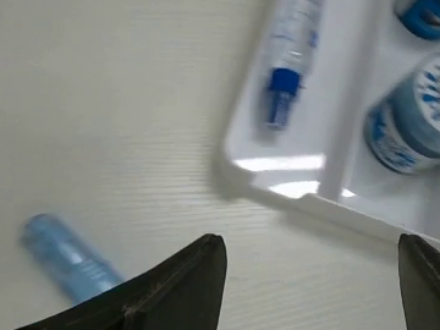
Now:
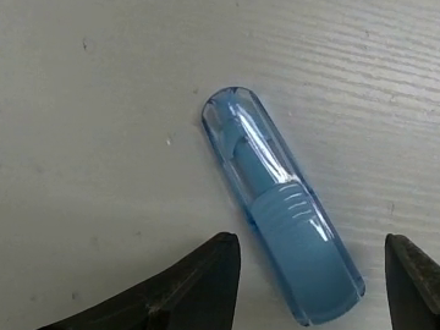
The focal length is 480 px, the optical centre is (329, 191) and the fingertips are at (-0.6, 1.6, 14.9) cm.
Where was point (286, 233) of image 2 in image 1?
[90, 290]
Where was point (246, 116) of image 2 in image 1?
[51, 230]
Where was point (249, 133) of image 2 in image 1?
[54, 239]
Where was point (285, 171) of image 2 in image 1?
[82, 255]
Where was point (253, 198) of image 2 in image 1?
[66, 274]
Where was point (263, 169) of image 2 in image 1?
[65, 258]
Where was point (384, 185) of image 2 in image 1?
[152, 248]
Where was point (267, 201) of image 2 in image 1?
[73, 275]
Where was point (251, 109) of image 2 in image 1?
[55, 225]
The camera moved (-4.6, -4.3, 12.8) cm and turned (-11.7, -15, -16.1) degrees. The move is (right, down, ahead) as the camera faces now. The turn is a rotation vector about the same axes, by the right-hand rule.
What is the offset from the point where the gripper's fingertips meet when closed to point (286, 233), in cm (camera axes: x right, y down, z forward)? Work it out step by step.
In image 1: (90, 290)
Lens distortion: small
Corrected for the turn = (90, 290) rotated by (11.7, 15, 16.1) degrees = (229, 141)
Parallax in y = 141 − 233 = -92 px
Pixels from centre = 141 − 191 = -50 px
Depth = (focal length × move down − pixels from centre × move ahead) / parallax = (480 × (-4.3) − (-50) × 12.8) / (-92) = (-2064 − (-640)) / (-92) = -1424 / (-92) = 15.5 cm
Right of the camera = (x − centre x) × depth / focal length = (286 − 329) × 15.5 / 480 = -1.4 cm
Down from the camera = (y − centre y) × depth / focal length = (233 − 191) × 15.5 / 480 = 1.4 cm
From the fingertips = (right, down, depth) − fingertips = (-1.4, 1.4, 15.5) − (-0.6, 1.6, 14.9) = (-0.8, -0.2, 0.6) cm
Between the fingers? maybe
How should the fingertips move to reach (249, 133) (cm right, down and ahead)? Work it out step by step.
In image 1: (54, 239)
Lens distortion: small
Corrected for the turn = (54, 239) rotated by (11.7, 15, 16.1) degrees = (209, 87)
Parallax in y = 87 − 133 = -46 px
Pixels from centre = 87 − 191 = -104 px
Depth = (focal length × move down − pixels from centre × move ahead) / parallax = (480 × (-4.3) − (-104) × 12.8) / (-46) = (-2064 − (-1331.2)) / (-46) = -732.8 / (-46) = 15.9 cm
Right of the camera = (x − centre x) × depth / focal length = (249 − 329) × 15.9 / 480 = -2.6 cm
Down from the camera = (y − centre y) × depth / focal length = (133 − 191) × 15.9 / 480 = -1.9 cm
From the fingertips = (right, down, depth) − fingertips = (-2.6, -1.9, 15.9) − (-0.6, 1.6, 14.9) = (-2.0, -3.5, 1.0) cm
Between the fingers? no
